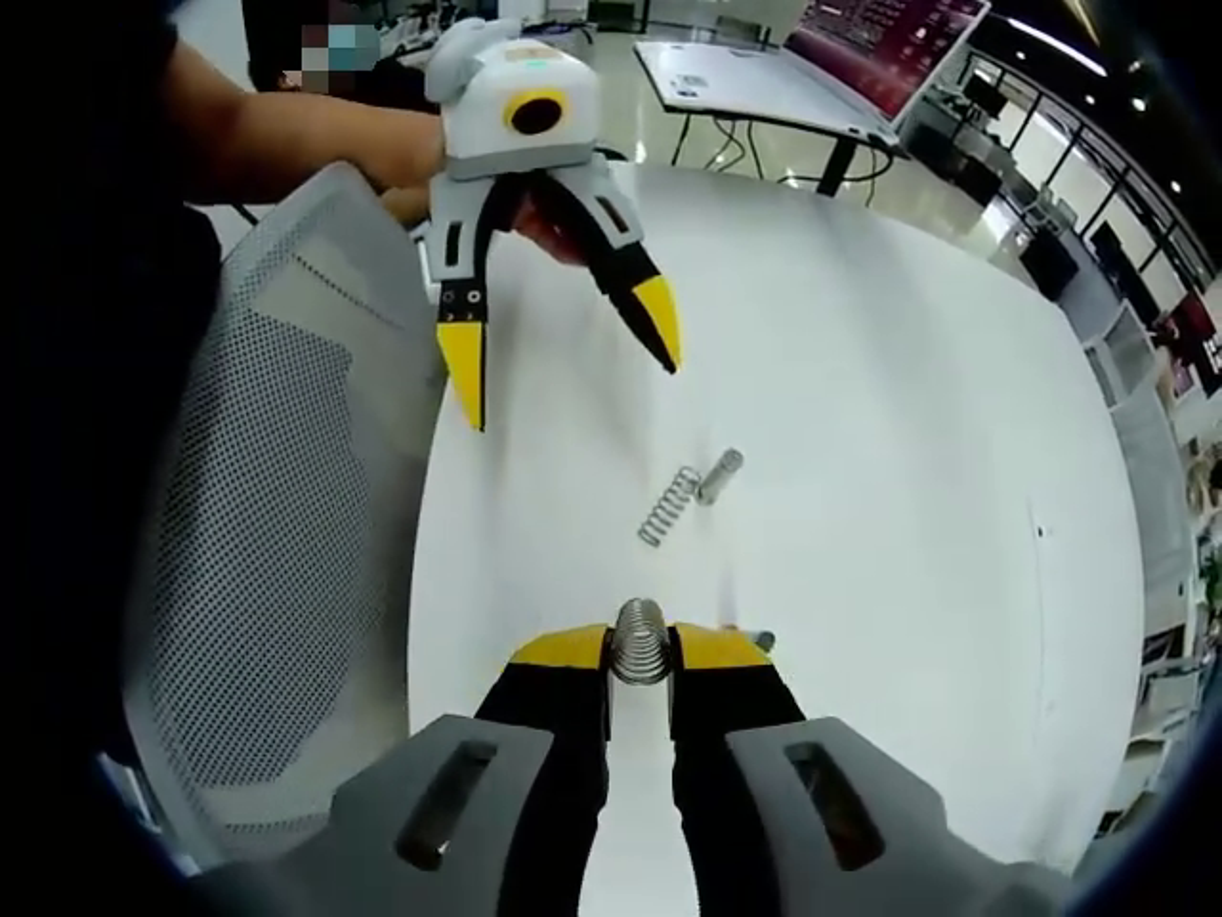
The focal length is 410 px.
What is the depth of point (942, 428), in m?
0.291
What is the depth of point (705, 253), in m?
0.350
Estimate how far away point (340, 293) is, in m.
0.196
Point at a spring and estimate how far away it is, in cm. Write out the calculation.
Position in the image: (673, 501)
Edge pixels: (645, 541), (694, 471)
Span in the image = √((694 − 645)² + (541 − 471)²) = 85 px
Actual span ≈ 5.5 cm
Depth = focal length × actual span ÷ span in the image = 410 × 5.5 ÷ 85 = 26.5 cm
